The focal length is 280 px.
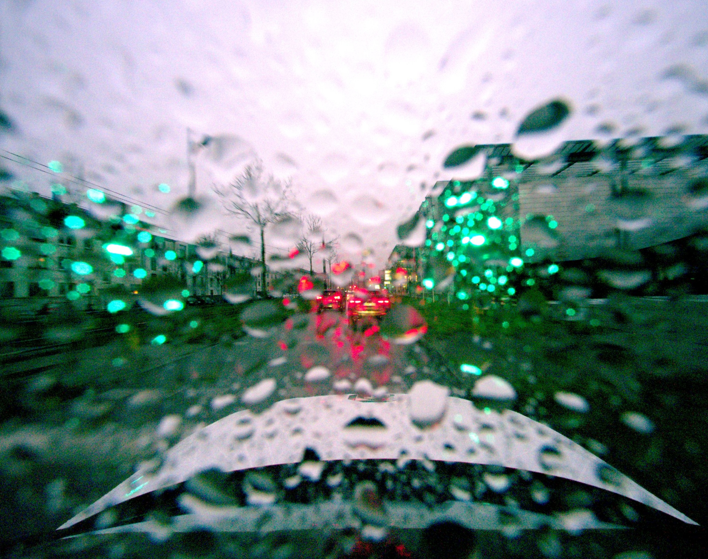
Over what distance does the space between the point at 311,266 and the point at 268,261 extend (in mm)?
13222

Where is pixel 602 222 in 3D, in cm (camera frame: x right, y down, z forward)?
(2988, -671, 3284)

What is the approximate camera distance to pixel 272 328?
1196 centimetres

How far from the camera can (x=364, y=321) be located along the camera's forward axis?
456 inches

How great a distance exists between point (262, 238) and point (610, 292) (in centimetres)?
3159

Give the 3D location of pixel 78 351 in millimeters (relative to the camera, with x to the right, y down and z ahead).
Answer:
(-7509, 1964, 8150)

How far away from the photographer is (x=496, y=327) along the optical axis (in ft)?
31.5

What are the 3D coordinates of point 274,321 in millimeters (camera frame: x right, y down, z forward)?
(-3670, 1941, 13469)

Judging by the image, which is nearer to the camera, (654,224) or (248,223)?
(248,223)

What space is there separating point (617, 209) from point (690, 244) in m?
13.3

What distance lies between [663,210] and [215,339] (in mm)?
49733

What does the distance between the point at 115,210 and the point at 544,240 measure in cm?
3919

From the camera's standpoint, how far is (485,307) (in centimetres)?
1392

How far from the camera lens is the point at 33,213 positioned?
35.4m

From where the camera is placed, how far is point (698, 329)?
7.36m

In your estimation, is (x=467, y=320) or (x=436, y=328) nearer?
(x=436, y=328)

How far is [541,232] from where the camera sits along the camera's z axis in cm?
3349

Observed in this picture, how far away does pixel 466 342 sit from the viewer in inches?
302

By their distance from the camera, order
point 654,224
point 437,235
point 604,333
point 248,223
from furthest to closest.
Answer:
point 437,235 → point 654,224 → point 248,223 → point 604,333

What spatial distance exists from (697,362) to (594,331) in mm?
3199

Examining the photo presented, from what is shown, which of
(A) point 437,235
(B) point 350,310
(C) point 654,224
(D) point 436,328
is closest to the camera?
(D) point 436,328

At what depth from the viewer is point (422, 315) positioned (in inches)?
581
